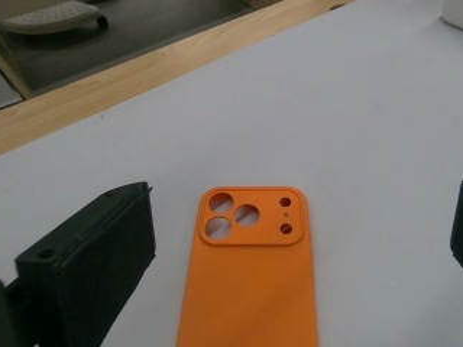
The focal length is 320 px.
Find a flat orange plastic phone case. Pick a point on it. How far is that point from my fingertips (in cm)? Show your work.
Where the fingertips would meet: pixel (296, 194), depth: about 11.4 cm
Flat orange plastic phone case: pixel (252, 275), depth: about 18.7 cm
Forward = object depth - fingertip depth = 18.7 - 11.4 = 7.3 cm
Right of the fingertips: about -2.0 cm
Down from the fingertips: about 5.3 cm
Distance = sqrt(forward^2 + right^2 + down^2) = sqrt(7.3^2 + (-2.0)^2 + 5.3^2) = 9.2 cm
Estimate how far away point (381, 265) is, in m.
0.201
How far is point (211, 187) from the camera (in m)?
0.240
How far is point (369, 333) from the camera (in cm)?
17.7
